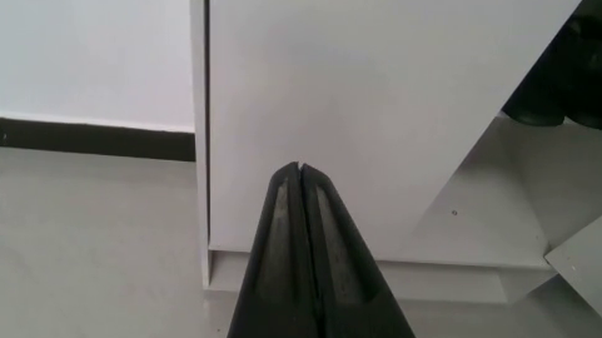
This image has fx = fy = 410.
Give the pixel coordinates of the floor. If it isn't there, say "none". x=16, y=277
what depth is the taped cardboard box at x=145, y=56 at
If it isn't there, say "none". none
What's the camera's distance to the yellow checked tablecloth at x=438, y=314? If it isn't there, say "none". none
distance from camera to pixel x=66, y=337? 45.8 cm.
